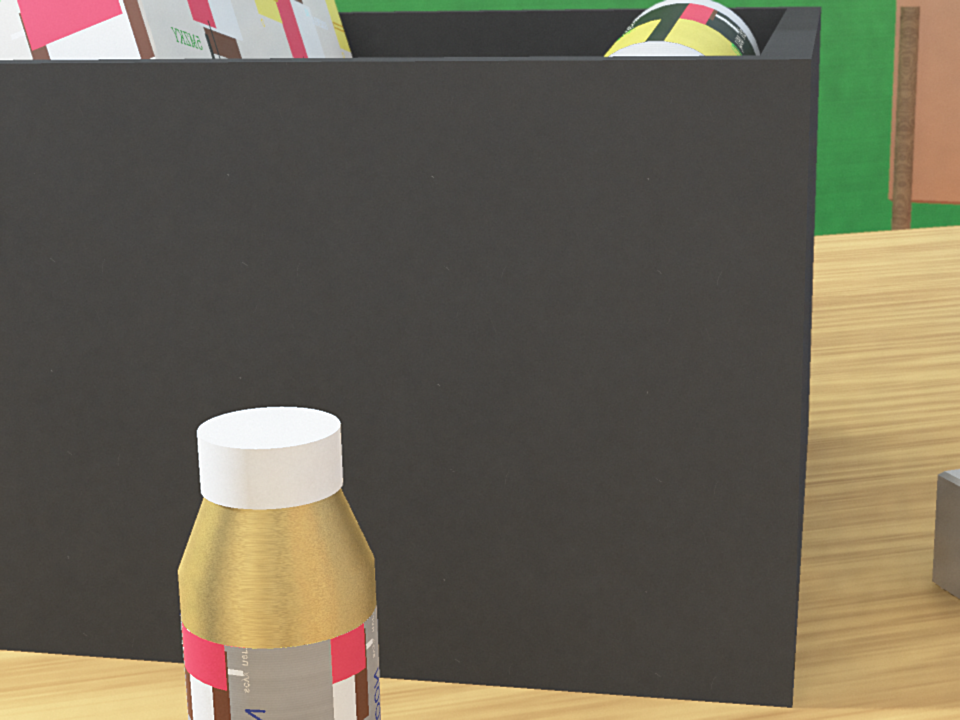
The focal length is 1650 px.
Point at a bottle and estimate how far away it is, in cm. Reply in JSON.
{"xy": [277, 576], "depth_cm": 33.8}
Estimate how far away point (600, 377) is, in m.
0.427
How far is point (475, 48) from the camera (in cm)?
66.1
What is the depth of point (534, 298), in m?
0.425
